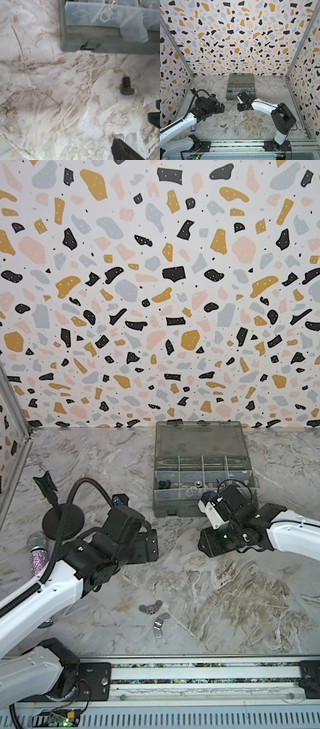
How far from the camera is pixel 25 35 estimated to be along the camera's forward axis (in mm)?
211

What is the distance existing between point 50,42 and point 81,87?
107mm

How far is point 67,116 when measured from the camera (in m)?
0.214

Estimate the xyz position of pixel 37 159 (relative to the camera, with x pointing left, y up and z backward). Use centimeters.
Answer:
(7.2, -12.4, -18.1)

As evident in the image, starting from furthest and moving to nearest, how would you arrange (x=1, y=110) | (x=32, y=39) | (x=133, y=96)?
(x=133, y=96)
(x=32, y=39)
(x=1, y=110)

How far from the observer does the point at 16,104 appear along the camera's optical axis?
18.3 centimetres

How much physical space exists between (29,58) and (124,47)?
0.181 meters

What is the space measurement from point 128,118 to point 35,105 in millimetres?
191

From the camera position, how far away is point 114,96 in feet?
0.853

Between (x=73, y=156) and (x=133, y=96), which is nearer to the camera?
(x=73, y=156)

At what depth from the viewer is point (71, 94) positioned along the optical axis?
225mm

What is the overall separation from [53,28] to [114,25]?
0.141m

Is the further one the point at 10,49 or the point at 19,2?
the point at 19,2

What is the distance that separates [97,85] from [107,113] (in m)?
0.055

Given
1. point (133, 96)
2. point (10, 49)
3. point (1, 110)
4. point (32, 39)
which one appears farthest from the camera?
point (133, 96)

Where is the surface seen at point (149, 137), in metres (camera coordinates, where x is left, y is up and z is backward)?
(-0.137, -0.111, -0.272)

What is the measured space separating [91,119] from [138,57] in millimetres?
179

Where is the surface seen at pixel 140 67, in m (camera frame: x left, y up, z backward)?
(-0.135, 0.027, -0.301)

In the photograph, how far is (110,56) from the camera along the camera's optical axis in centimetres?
27.6

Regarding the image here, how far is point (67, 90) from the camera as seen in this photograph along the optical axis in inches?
8.79

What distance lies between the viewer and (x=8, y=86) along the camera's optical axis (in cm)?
18.3

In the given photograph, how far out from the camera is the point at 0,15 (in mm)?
199

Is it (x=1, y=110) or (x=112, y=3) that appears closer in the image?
(x=1, y=110)
